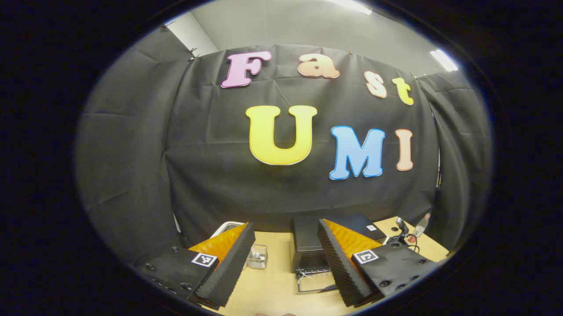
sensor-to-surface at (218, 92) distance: 66.8 centimetres
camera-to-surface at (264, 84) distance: 67.2 centimetres
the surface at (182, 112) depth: 65.5 centimetres
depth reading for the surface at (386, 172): 68.9 centimetres
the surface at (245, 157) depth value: 67.7 centimetres
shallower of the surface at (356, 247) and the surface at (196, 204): the surface at (356, 247)
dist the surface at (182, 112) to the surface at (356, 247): 96.3 centimetres
